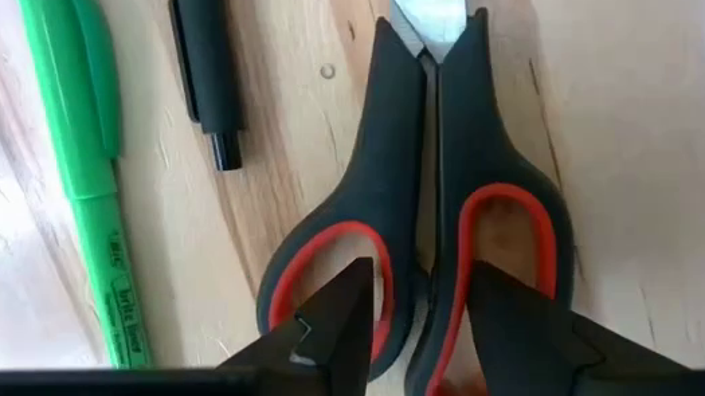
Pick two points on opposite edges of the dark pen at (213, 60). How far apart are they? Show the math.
Actual span ≈ 1.2 cm
Opposite edges: (182, 66), (232, 57)
Span in the image = sqrt((232 - 182)^2 + (66 - 57)^2) = 51 px
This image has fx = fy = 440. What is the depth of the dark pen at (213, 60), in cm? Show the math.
Depth = focal length * actual span / span in the image = 440 * 1.2 / 51 = 10.4 cm
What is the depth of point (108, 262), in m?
0.11
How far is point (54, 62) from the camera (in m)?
0.10
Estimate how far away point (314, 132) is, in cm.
9.9
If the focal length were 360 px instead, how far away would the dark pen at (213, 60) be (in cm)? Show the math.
Depth = focal length * actual span / span in the image = 360 * 1.2 / 51 = 8.5 cm
